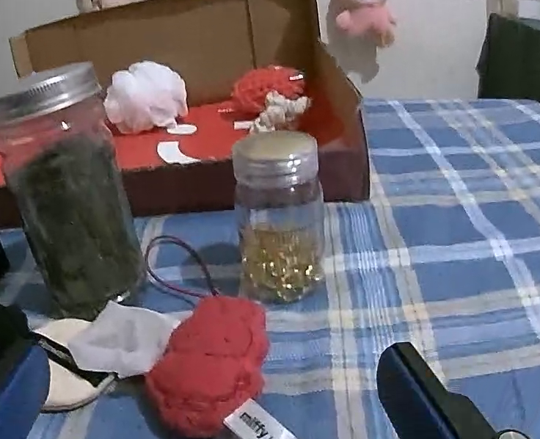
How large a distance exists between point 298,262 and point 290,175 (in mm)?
47

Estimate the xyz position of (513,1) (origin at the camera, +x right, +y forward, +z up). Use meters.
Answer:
(0.766, 1.124, 0.652)

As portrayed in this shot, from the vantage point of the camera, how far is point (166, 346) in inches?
6.99

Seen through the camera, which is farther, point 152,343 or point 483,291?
point 483,291

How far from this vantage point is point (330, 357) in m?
0.193

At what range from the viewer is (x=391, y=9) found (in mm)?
1229

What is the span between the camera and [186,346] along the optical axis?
16.6cm

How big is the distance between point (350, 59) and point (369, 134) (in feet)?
3.269

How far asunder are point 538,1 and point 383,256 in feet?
4.337

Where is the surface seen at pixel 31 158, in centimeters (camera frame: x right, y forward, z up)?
(-10.1, 17.4, 2.7)

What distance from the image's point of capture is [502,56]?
3.777 ft

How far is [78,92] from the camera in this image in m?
0.174

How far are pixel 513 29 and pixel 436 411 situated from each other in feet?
4.292

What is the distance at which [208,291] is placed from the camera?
24.0 cm

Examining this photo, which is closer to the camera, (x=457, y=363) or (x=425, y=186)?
(x=457, y=363)

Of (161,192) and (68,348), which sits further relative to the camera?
(161,192)

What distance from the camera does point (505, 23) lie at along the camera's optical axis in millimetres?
1103

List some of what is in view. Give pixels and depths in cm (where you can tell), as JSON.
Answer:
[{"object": "white pouf", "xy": [145, 97], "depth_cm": 44.1}, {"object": "round puff", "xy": [75, 379], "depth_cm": 17.4}, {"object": "red knit ball", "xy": [211, 368], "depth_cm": 15.8}, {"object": "grey cloth", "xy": [127, 339], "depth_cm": 17.8}, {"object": "open box", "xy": [332, 100]}]
